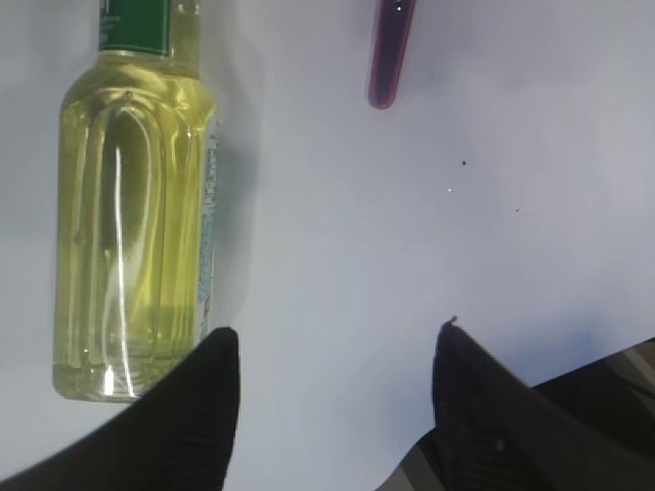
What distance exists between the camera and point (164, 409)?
82 millimetres

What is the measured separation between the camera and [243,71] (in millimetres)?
257

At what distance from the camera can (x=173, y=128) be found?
0.675ft

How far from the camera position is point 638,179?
0.287 meters

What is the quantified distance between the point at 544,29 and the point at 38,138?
0.267m

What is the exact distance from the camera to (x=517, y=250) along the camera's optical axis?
0.936 feet

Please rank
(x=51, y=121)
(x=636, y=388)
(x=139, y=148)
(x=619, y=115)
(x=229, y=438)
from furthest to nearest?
(x=636, y=388) > (x=619, y=115) > (x=51, y=121) > (x=139, y=148) > (x=229, y=438)

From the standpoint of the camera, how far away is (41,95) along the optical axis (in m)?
0.250

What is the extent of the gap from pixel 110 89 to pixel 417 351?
20.5 centimetres

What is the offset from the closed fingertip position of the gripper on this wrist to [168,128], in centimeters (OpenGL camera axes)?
(-6.7, 7.2, -8.4)

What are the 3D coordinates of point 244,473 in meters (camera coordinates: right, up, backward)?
(-0.047, -0.138, -0.288)

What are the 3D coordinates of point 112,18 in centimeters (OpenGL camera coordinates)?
(-8.6, 8.4, -20.3)

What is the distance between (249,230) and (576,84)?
7.64 inches

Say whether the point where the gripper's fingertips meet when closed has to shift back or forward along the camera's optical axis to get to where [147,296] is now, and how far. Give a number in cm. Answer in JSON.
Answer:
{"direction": "forward", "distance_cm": 9.1}

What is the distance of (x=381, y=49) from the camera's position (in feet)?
0.859

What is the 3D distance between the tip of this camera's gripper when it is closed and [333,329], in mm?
162

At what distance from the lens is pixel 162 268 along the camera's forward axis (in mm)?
212

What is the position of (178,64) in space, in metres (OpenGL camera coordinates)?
(-0.062, 0.068, -0.211)

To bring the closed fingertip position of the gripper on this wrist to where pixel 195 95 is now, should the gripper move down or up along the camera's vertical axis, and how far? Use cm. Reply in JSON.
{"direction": "up", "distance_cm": 8.8}

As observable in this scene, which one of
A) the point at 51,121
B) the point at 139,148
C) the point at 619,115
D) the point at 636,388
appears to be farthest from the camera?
the point at 636,388

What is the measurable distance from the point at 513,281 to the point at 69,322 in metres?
0.227

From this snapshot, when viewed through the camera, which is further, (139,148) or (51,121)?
(51,121)

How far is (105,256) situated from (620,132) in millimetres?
271

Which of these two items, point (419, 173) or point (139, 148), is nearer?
point (139, 148)

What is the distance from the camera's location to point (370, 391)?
0.946ft

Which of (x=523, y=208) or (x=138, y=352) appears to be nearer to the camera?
(x=138, y=352)

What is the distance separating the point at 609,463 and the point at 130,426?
0.068 meters
